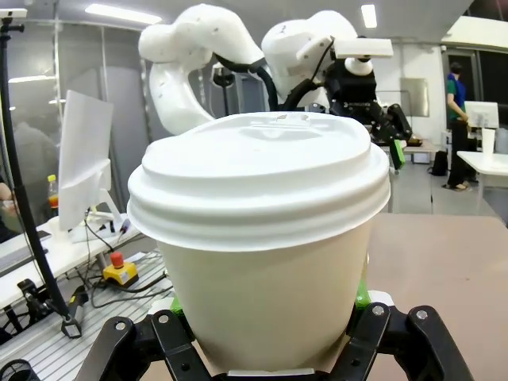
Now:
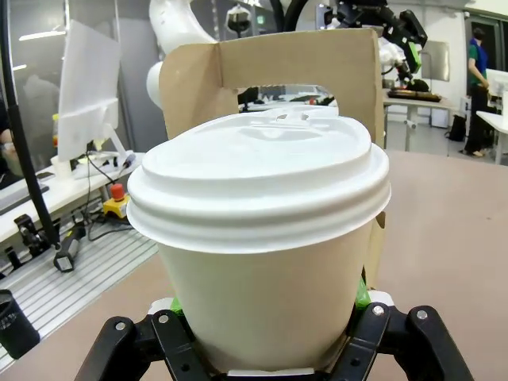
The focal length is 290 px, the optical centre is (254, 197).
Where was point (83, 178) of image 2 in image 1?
[82, 242]
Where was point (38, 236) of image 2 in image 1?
[45, 305]
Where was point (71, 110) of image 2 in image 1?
[71, 179]
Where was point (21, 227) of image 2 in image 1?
[25, 292]
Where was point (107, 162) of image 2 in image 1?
[104, 226]
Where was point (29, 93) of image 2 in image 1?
[19, 140]
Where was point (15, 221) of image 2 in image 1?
[18, 285]
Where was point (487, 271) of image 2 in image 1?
[463, 333]
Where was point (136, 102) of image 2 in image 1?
[123, 152]
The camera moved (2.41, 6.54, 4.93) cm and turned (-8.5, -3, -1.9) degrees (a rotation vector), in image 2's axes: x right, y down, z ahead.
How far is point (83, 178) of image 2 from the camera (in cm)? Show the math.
Match in image 1: (82, 242)
Lens distortion: too large to triangulate
Depth by eye ≈ 83.7 cm
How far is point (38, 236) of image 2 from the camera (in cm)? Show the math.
Match in image 1: (45, 305)
Lens distortion: too large to triangulate
Depth by eye ≈ 52.0 cm
